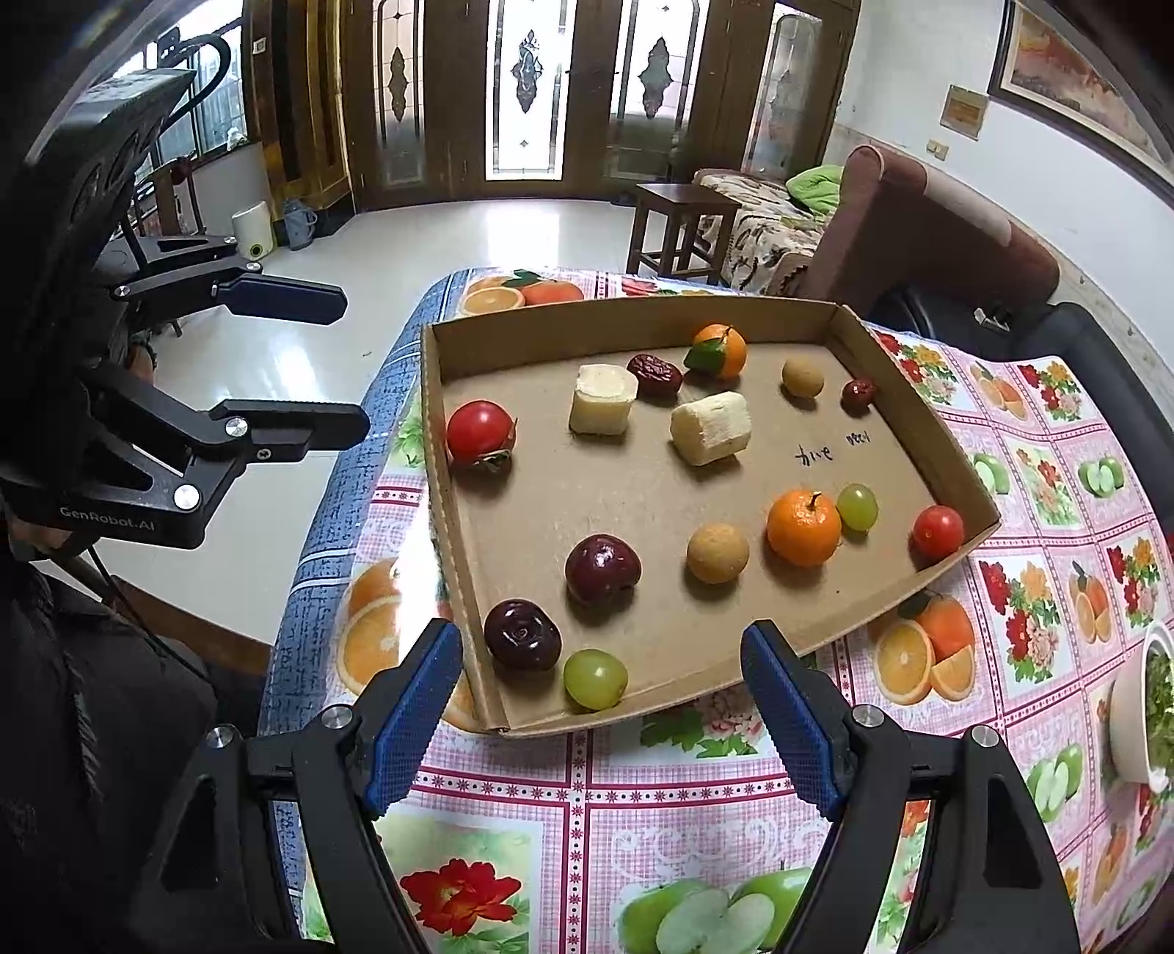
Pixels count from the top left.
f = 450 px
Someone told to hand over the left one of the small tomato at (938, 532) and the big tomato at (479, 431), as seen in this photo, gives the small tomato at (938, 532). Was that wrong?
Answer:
Yes.
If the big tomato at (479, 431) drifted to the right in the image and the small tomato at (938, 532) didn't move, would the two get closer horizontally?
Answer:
Yes.
